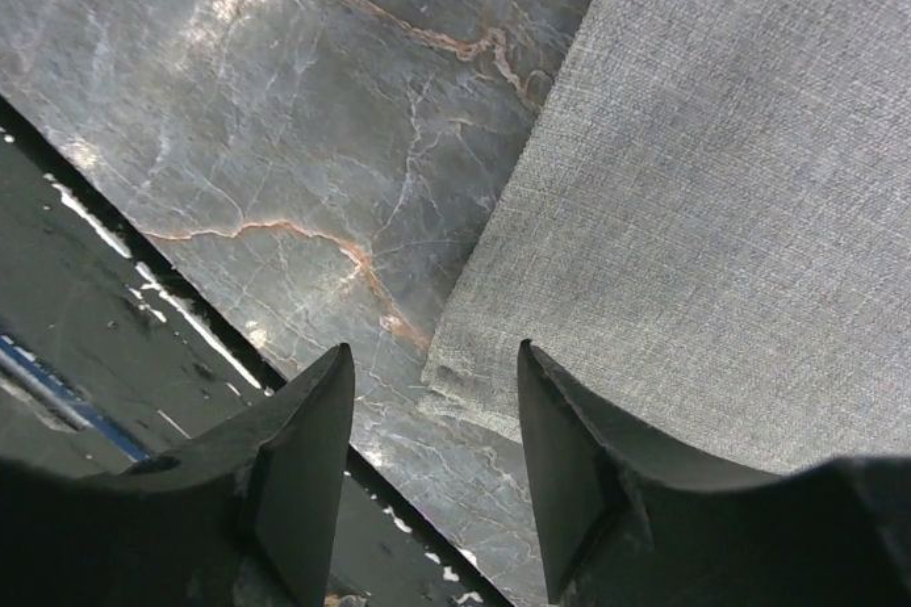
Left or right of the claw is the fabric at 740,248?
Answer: right
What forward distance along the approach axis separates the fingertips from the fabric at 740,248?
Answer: approximately 1.0in
